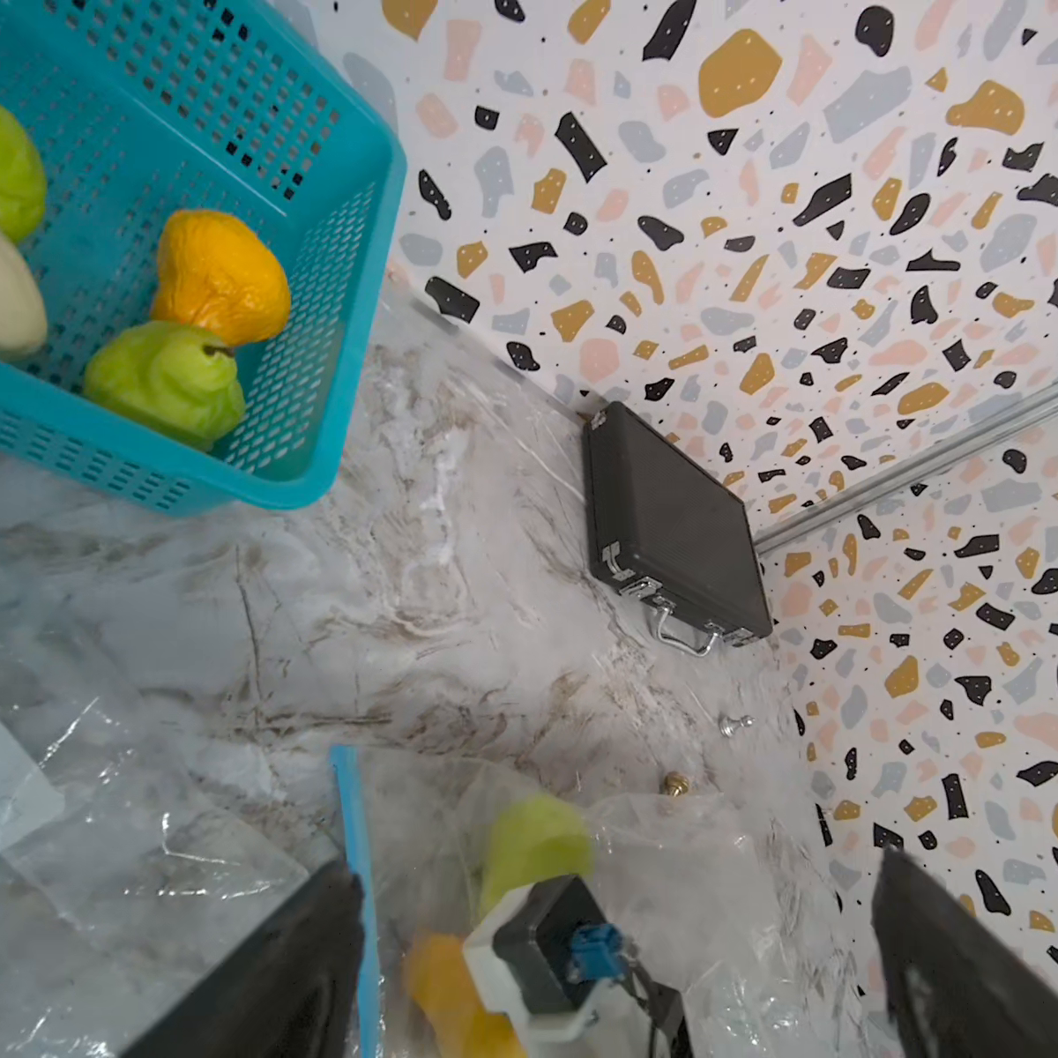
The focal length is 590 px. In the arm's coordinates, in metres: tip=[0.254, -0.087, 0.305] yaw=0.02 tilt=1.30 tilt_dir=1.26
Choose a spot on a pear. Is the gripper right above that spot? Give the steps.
Pear: pixel (161, 376)
Going straight down, the gripper lands at: (81, 991)
Error right in the picture ≈ -0.092 m, ignoring height (the point only appears right of the landing spot because of the viewpoint)
Error up in the picture ≈ 0.228 m
Picture right, in the arm's axes = (cos(yaw), sin(yaw)) = (cos(0.02), sin(0.02)) = (1.000, 0.020)
Picture up, in the arm's axes = (-sin(yaw), cos(yaw)) = (-0.020, 1.000)
Move = error right × picture right + error up × picture up = -0.092 × (1.000, 0.020) + 0.228 × (-0.020, 1.000) = (-0.097, 0.226) m
Target = tip + move = (0.254, -0.087) + (-0.097, 0.226) = (0.157, 0.139) m
Distance to move = √((-0.097)² + 0.226²) = 0.246 m
Lined up (within 0.02 m)? 0.246 ≥ 0.02, so no
